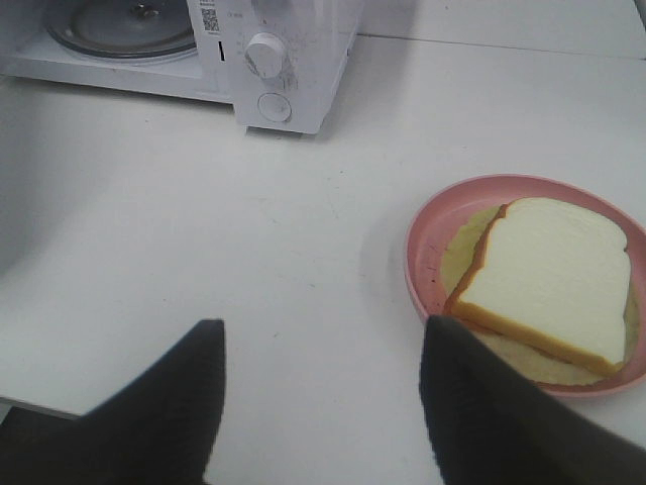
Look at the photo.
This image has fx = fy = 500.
Measured sideways from the fingers, the position of the sandwich at (550, 279) is 0.170 meters to the right.
The axial distance from the jaws to the sandwich at (550, 279) is 0.226 meters.
